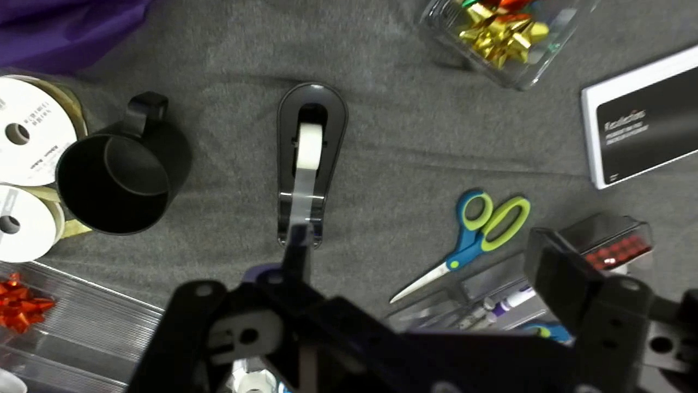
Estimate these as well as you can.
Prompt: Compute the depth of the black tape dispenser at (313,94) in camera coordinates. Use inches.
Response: Somewhere near 13.7 inches.

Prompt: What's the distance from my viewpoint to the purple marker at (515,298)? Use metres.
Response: Around 0.491 metres.

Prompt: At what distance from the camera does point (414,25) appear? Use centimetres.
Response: Roughly 40.0 centimetres.

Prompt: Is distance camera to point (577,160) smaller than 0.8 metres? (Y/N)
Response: Y

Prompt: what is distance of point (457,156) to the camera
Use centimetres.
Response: It's 45.5 centimetres away.

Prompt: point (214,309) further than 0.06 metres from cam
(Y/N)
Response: Y

